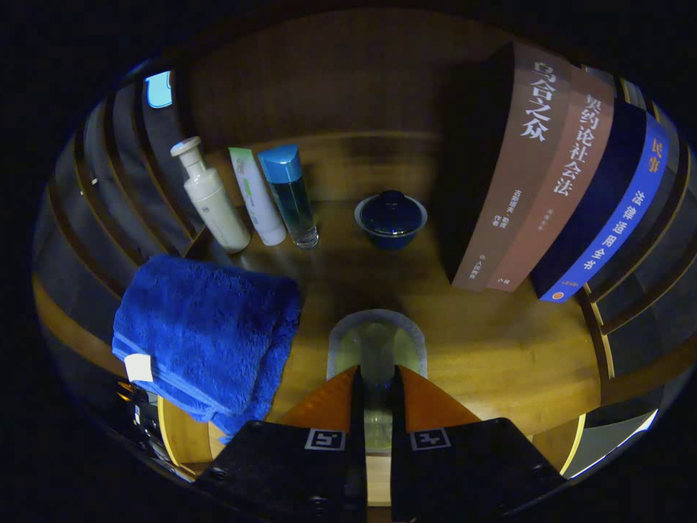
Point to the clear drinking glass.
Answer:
(376, 348)

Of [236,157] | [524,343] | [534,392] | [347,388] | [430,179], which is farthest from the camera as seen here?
[430,179]

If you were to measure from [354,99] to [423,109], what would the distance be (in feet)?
0.264

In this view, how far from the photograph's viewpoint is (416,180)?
296mm

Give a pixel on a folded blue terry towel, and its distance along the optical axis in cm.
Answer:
(208, 338), 15.5 cm

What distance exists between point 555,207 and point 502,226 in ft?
0.155

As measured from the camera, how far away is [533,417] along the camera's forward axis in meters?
0.114

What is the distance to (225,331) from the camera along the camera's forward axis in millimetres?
159

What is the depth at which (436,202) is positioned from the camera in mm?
317

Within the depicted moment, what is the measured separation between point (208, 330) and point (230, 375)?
46 mm

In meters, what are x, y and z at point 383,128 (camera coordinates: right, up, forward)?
(0.036, 0.184, 0.241)

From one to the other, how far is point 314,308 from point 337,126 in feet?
0.796

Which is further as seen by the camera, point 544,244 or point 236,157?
point 236,157

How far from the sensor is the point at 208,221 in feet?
0.828

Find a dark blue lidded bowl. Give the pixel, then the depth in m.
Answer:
(390, 220), 0.228 m

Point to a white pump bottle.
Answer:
[210, 200]

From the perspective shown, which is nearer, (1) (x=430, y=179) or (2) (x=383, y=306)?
(2) (x=383, y=306)

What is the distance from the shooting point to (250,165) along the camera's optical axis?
0.209m

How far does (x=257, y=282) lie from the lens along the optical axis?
7.44 inches

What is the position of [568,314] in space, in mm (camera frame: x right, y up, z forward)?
(243, -67, 172)

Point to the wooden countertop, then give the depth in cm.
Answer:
(506, 348), 17.0 cm

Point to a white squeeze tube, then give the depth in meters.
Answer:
(256, 198), 0.244 meters

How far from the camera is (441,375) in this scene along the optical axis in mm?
167
